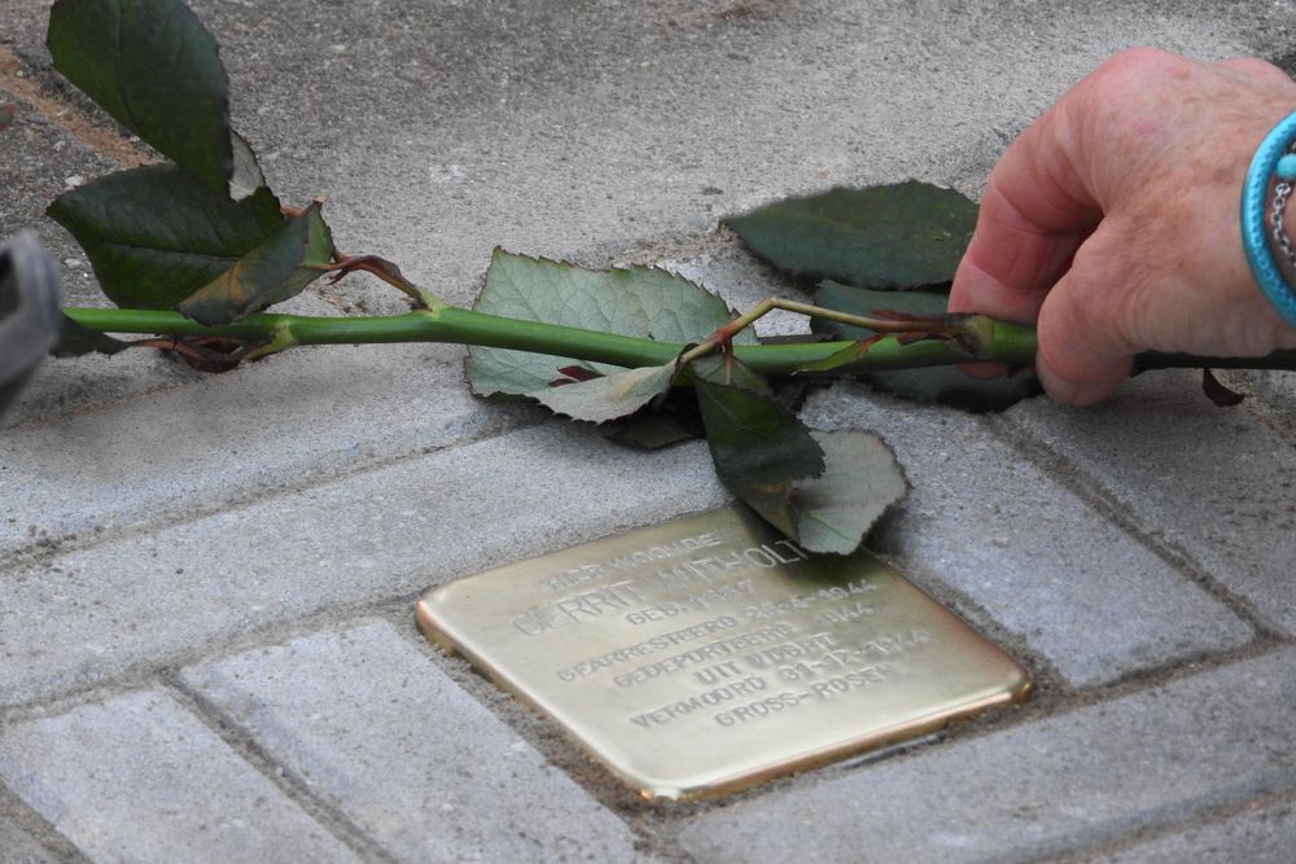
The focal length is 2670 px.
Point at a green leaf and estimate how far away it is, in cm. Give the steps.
Position in the image: (587, 311)
Opposite edges: (471, 350), (722, 301)
Apparent size = √((722 - 471)² + (350 - 301)²) = 256 px
Actual size ≈ 6.3 cm
Distance = focal length · actual size / apparent size = 2670 · 6.3 / 256 = 65.7 cm
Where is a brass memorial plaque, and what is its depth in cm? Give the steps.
Position in the image: (719, 653)
Opposite edges: (419, 622), (1025, 679)
Apparent size = √((1025 - 419)² + (679 - 622)²) = 609 px
Actual size ≈ 13.0 cm
Distance = focal length · actual size / apparent size = 2670 · 13.0 / 609 = 57.0 cm
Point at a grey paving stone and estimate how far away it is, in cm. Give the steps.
Position in the image: (1028, 547)
Opposite edges: (814, 395), (1187, 656)
Apparent size = √((1187 - 814)² + (656 - 395)²) = 455 px
Actual size ≈ 10.3 cm
Distance = focal length · actual size / apparent size = 2670 · 10.3 / 455 = 60.4 cm
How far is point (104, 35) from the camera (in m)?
0.610
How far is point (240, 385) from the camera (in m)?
0.649
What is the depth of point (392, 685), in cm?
56.2
